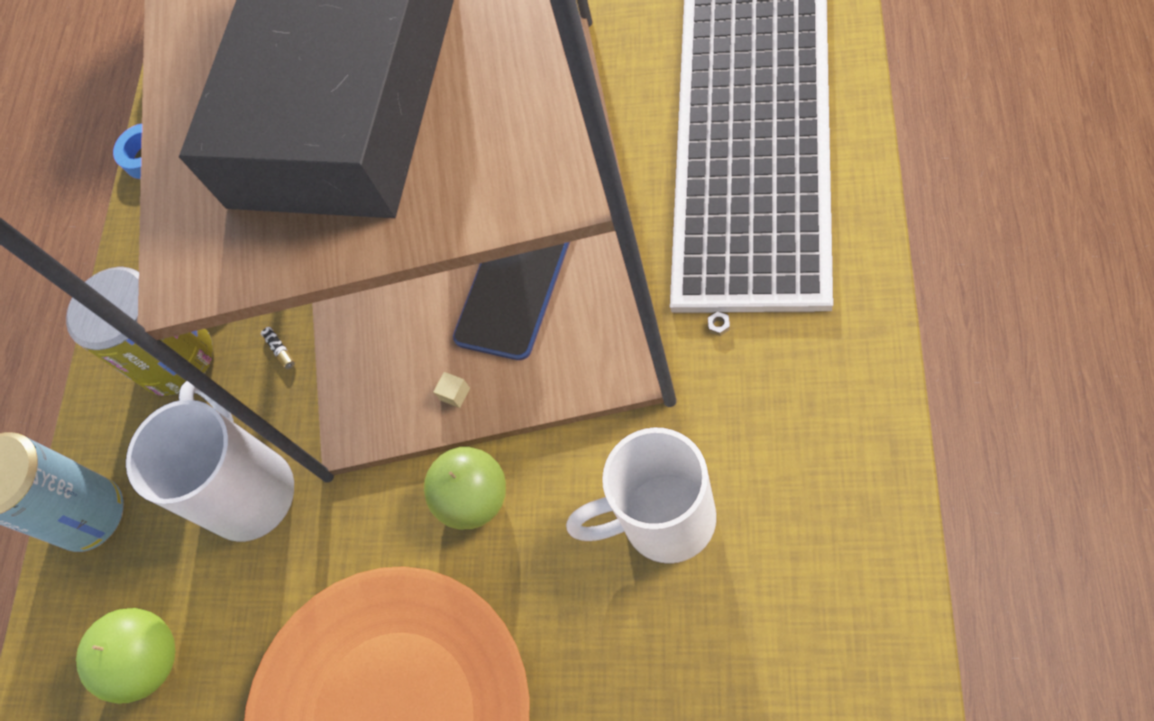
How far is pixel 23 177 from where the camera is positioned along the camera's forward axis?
2.33 meters

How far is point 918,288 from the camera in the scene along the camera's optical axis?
1841 millimetres

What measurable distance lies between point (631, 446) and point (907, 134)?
4.789 ft

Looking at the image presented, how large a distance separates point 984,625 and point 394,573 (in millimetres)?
1142

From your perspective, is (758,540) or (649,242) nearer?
(758,540)

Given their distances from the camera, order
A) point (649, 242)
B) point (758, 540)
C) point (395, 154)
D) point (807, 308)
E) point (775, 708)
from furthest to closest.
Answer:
point (649, 242) > point (807, 308) > point (758, 540) > point (775, 708) > point (395, 154)

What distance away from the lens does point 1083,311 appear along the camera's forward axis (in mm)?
1771

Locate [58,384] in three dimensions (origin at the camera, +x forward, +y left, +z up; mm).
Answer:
(2091, 1048, -48)

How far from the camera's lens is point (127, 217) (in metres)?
1.01

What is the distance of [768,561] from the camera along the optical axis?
2.524 ft

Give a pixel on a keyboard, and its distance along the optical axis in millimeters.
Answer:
[753,159], 894 millimeters

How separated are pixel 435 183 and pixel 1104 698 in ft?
4.59

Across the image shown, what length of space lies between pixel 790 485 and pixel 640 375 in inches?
5.76

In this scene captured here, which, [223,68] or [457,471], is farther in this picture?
[457,471]

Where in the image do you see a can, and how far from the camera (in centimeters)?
[55,497], 79.8 centimeters

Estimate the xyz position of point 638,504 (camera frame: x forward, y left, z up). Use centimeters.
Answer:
(80.0, -4.8, -11.1)

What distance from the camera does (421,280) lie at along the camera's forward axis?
0.91 metres

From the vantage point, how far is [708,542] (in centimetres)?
78.2

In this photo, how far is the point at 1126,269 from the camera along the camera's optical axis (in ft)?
5.86
